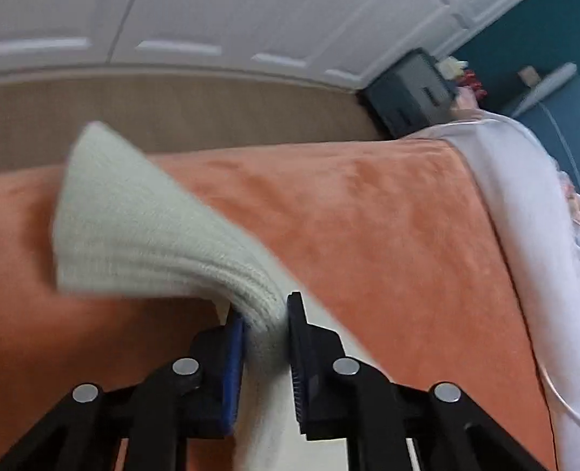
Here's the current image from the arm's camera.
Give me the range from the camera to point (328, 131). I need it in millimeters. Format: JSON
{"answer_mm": 1236}
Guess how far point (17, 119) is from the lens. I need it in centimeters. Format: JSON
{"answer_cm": 50.1}
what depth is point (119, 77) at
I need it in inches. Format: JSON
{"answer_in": 27.9}
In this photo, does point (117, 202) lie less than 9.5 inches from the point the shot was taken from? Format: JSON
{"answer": true}
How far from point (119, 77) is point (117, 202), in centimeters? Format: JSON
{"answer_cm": 79.1}
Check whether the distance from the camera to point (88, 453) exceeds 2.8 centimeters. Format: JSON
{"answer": true}
